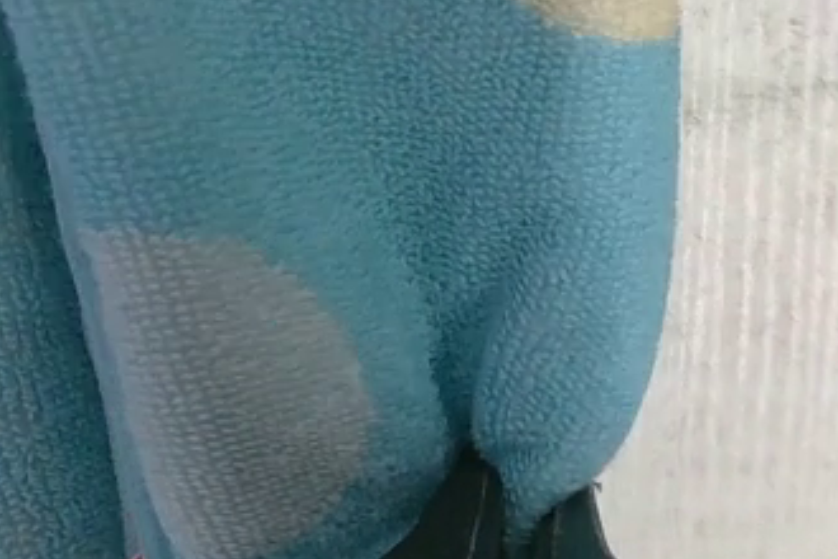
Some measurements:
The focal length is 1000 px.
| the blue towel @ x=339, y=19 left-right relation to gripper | left |
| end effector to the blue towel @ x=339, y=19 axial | 2.4 cm |
